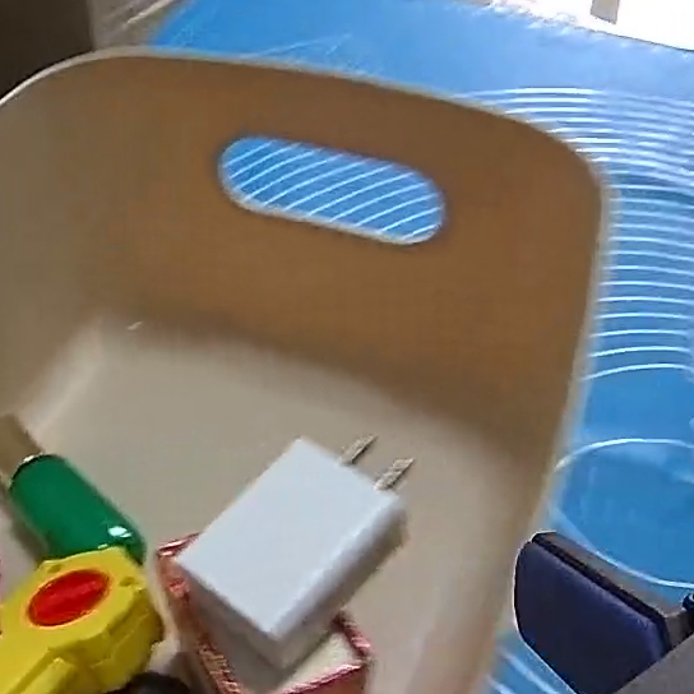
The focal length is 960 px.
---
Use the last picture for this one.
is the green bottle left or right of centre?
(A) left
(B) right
A

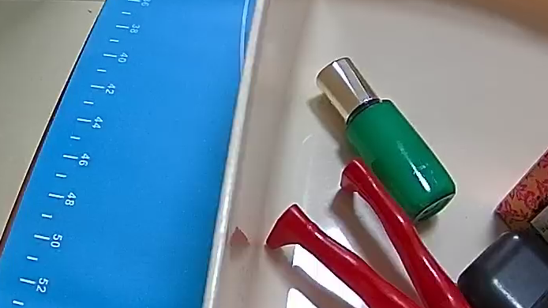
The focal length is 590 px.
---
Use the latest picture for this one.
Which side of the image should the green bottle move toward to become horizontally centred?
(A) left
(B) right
A

